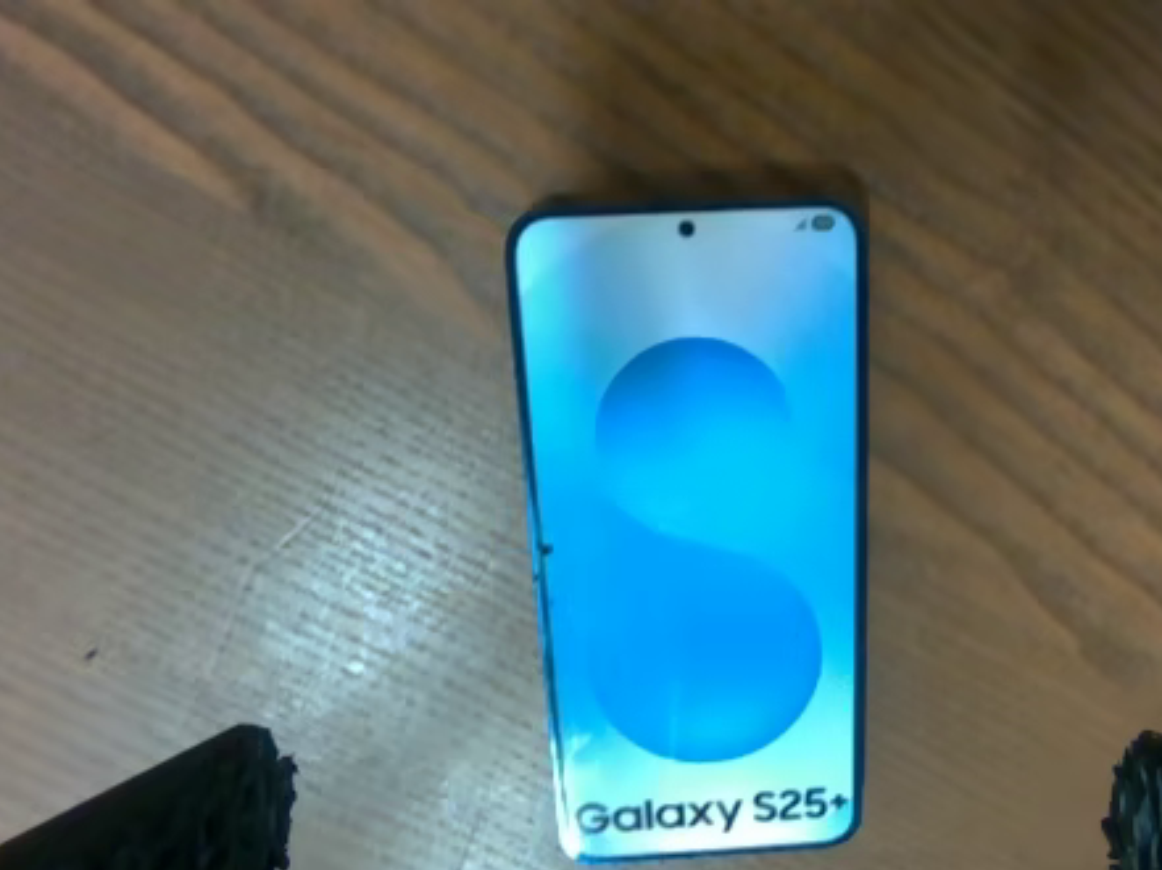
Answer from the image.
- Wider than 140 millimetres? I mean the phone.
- No.
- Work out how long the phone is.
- That's around 156 millimetres.
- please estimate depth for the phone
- Depth: 183 millimetres.
